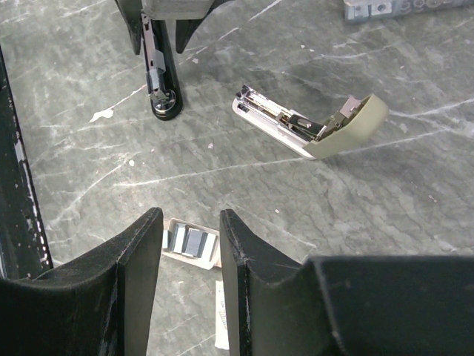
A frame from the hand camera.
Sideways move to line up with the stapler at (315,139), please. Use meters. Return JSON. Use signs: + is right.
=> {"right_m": 0.097}
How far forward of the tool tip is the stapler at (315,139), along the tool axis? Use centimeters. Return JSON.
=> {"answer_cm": 10.9}
